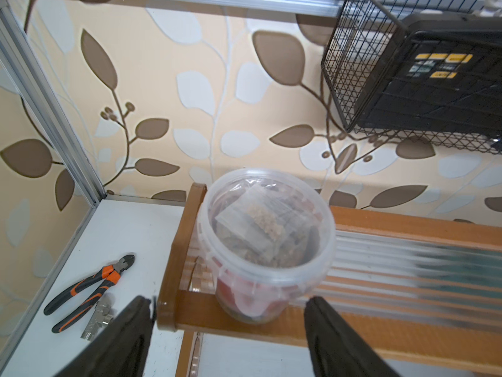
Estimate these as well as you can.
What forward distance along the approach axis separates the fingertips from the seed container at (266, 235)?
0.9 inches
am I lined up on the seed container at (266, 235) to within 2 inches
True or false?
true
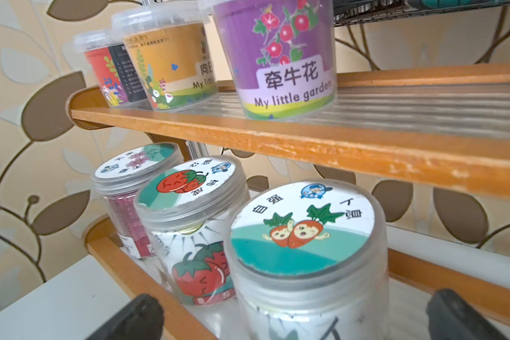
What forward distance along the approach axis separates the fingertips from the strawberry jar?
3.4 inches
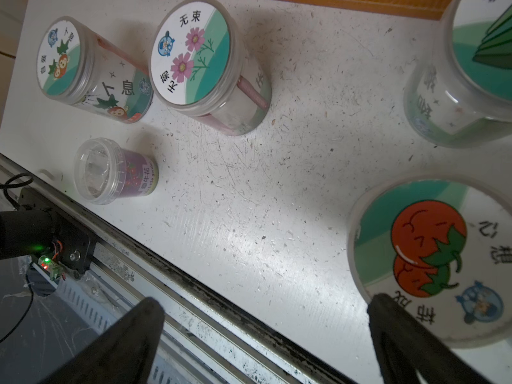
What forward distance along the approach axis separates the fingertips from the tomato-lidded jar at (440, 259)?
0.8 inches
